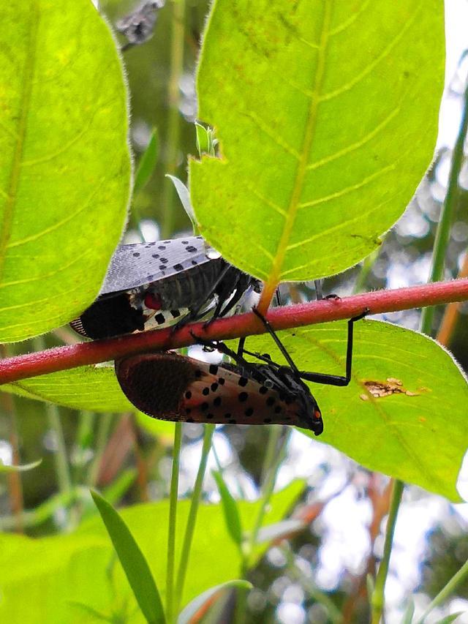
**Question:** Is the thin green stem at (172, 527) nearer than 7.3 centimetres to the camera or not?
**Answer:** No.

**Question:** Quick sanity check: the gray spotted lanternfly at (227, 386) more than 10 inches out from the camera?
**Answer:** No.

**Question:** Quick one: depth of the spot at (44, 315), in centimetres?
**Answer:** The depth of the spot at (44, 315) is 9.9 centimetres.

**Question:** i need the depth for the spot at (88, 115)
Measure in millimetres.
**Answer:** The distance between the lens and the spot at (88, 115) is 87 millimetres.

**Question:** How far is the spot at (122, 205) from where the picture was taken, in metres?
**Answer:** Along the camera's viewing axis, the spot at (122, 205) is 0.091 metres out.

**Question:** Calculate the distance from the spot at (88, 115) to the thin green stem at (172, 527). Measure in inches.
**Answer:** The distance of the spot at (88, 115) from the thin green stem at (172, 527) is about 2.2 inches.

